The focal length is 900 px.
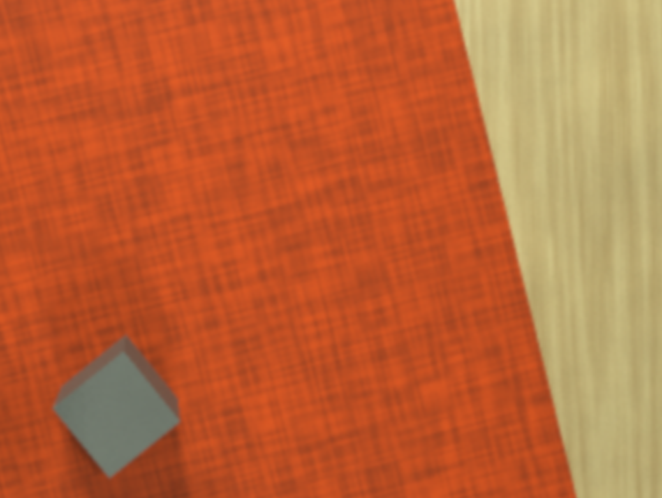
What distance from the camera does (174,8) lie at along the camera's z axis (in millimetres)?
298

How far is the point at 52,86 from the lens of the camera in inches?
11.51

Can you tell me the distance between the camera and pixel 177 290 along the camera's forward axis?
0.31m

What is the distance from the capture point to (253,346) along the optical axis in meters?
0.31

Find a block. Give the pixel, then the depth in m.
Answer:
(116, 406), 0.278 m
